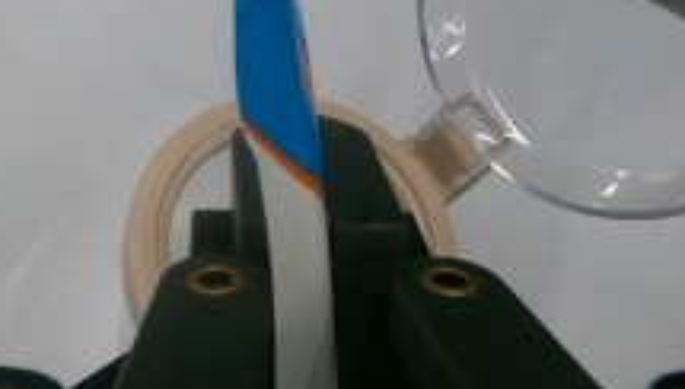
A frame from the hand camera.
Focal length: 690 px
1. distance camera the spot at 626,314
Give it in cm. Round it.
30
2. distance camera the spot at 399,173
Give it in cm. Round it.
18
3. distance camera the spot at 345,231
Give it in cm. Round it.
9
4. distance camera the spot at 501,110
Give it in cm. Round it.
17
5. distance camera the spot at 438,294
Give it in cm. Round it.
8
